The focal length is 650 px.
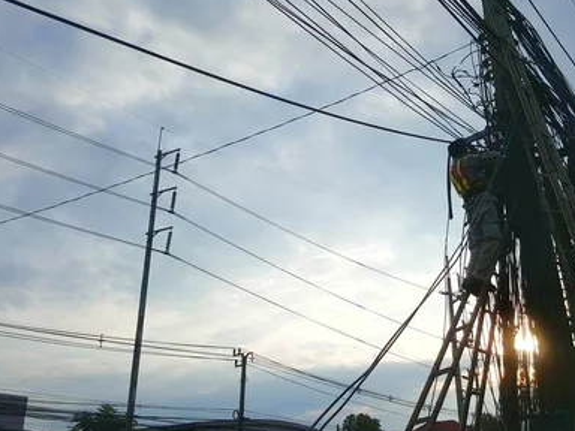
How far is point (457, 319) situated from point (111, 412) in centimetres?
2438

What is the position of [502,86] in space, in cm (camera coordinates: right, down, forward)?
(242, -146, 717)

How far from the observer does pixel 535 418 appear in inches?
237

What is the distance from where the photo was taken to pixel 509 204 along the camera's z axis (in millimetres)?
6746

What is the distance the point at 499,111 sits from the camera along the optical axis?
23.5 ft

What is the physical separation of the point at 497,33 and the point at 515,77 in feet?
2.02

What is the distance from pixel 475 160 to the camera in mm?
7019

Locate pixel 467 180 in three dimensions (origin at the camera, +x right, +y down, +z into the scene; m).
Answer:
(1.99, -0.39, 7.05)

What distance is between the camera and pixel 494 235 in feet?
21.4

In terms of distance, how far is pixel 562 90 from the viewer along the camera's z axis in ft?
25.6

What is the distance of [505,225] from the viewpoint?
21.7 feet

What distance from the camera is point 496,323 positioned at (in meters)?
6.85

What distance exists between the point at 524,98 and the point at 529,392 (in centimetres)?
302

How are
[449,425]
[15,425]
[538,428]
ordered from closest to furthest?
1. [538,428]
2. [449,425]
3. [15,425]

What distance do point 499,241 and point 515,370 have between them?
1.36m

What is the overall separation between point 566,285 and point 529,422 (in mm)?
1381

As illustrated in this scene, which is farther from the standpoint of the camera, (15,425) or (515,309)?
(15,425)

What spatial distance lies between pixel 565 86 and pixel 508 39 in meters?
1.29

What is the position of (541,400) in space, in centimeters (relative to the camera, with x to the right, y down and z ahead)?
(238, 173, 598)

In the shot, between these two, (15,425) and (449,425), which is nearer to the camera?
(449,425)

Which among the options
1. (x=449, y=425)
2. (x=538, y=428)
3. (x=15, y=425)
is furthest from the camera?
(x=15, y=425)

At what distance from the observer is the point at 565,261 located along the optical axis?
6.02m
